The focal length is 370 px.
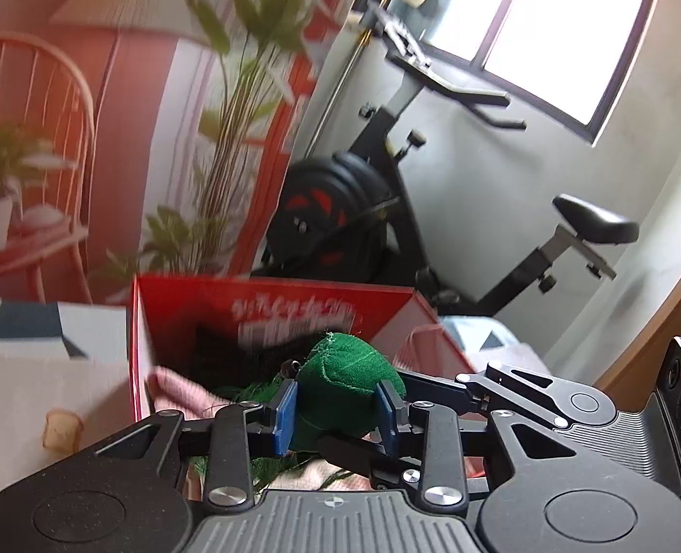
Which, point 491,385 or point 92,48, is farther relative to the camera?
point 92,48

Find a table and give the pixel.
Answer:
(14, 392)

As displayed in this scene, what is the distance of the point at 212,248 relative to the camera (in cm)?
84.1

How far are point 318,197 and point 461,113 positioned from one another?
573mm

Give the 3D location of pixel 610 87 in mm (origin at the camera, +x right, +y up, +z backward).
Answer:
(948, 688, -894)

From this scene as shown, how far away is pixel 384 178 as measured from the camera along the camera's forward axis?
3.432 feet

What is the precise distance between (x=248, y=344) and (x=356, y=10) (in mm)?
1363

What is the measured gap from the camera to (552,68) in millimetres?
1022

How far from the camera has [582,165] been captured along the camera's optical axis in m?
0.93

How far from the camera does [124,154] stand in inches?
20.66

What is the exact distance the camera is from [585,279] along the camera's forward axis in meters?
1.02

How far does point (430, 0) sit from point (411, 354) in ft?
4.87

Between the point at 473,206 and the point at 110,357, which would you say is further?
the point at 473,206

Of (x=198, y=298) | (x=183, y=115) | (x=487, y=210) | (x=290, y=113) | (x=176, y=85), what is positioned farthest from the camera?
(x=487, y=210)

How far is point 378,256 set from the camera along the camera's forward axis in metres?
1.13

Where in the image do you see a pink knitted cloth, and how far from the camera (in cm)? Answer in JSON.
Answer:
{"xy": [180, 388], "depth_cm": 23.5}

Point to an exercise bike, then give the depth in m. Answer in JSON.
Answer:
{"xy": [390, 206], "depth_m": 1.031}

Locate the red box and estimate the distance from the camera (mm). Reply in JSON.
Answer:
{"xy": [263, 308], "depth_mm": 348}

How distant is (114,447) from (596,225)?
3.052 ft

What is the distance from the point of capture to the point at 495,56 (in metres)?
1.13

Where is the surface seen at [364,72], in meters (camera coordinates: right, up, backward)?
(0.095, 0.787, -1.245)
